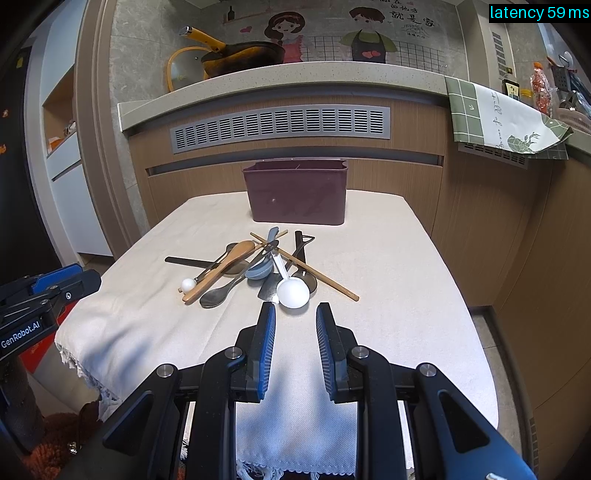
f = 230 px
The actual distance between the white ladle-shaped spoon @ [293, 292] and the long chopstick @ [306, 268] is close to 2.5 inches.
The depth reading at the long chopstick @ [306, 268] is 11.8 inches.
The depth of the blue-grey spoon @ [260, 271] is 11.1 inches.
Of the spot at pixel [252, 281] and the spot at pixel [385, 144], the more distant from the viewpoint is the spot at pixel [385, 144].
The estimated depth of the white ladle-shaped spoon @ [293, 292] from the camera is 9.6 inches.
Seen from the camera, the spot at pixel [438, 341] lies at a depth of 7.4 inches.
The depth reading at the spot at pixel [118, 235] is 24.2 inches.
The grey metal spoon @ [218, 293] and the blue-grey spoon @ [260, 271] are 2.5 inches apart.
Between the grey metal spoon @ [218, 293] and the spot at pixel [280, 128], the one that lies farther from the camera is the spot at pixel [280, 128].
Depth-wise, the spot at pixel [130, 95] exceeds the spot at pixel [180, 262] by 6.1 inches.
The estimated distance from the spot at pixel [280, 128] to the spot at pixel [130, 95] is 23.1 inches.
